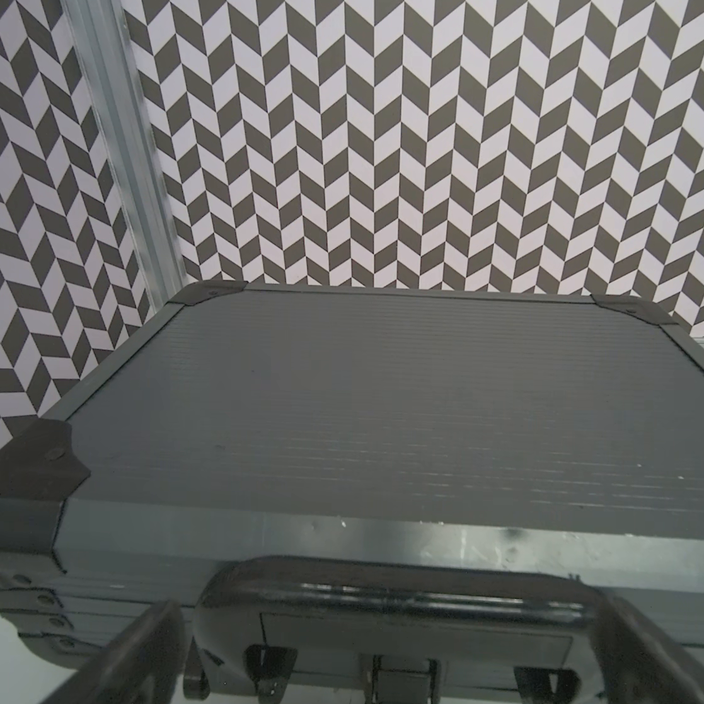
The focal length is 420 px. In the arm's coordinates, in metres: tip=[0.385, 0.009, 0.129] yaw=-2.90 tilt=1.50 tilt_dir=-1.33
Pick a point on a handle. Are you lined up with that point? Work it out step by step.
Handle: pixel (394, 589)
Going straight down, the gripper lands at: (344, 626)
Offset right in the picture ≈ 0.013 m
Offset up in the picture ≈ 0.007 m
Picture right, in the arm's axes = (cos(yaw), sin(yaw)) = (cos(-2.90), sin(-2.90)) = (-0.971, -0.239)
Picture up, in the arm's axes = (-sin(yaw), cos(yaw)) = (0.239, -0.971)
Move = offset right × picture right + offset up × picture up = 0.013 × (-0.971, -0.239) + 0.007 × (0.239, -0.971) = (-0.011, -0.010) m
New position = tip + move = (0.385, 0.009) + (-0.011, -0.010) = (0.374, -0.001) m
Distance to move = √((-0.011)² + (-0.010)²) = 0.015 m
Lined up (within 0.02 m)? 0.015 < 0.02, so yes
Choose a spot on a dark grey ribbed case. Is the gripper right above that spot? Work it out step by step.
Dark grey ribbed case: pixel (415, 412)
Going straight down, the gripper lands at: (344, 626)
Offset right in the picture ≈ 0.030 m
Offset up in the picture ≈ 0.084 m
Picture right, in the arm's axes = (cos(yaw), sin(yaw)) = (cos(-2.90), sin(-2.90)) = (-0.971, -0.239)
Picture up, in the arm's axes = (-sin(yaw), cos(yaw)) = (0.239, -0.971)
Move = offset right × picture right + offset up × picture up = 0.030 × (-0.971, -0.239) + 0.084 × (0.239, -0.971) = (-0.009, -0.089) m
New position = tip + move = (0.385, 0.009) + (-0.009, -0.089) = (0.376, -0.080) m
Distance to move = √((-0.009)² + (-0.089)²) = 0.089 m
Lined up (within 0.02 m)? 0.089 ≥ 0.02, so no
